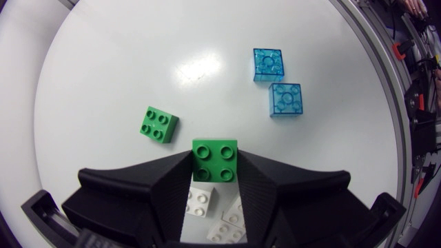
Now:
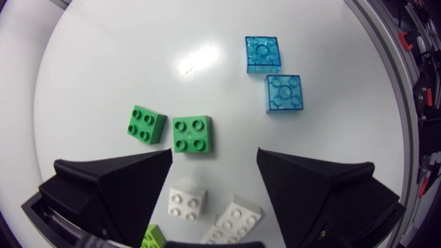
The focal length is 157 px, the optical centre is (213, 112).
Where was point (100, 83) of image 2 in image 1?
[111, 84]
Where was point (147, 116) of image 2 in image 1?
[161, 117]
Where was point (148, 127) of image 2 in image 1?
[162, 127]
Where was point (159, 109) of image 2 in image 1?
[170, 110]
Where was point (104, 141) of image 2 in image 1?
[113, 140]
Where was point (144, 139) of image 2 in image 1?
[157, 138]
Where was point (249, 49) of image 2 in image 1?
[256, 60]
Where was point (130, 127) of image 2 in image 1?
[144, 126]
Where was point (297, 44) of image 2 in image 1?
[298, 55]
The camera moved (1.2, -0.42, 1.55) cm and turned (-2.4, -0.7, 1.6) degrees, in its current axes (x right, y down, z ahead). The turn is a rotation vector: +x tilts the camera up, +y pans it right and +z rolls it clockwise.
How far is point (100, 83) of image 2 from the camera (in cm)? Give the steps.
Match in image 1: (111, 84)
Lens distortion: too large to triangulate
Estimated depth ≈ 18.3 cm
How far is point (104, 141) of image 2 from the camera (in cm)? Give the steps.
Match in image 1: (113, 140)
Lens distortion: too large to triangulate
Estimated depth ≈ 17.1 cm
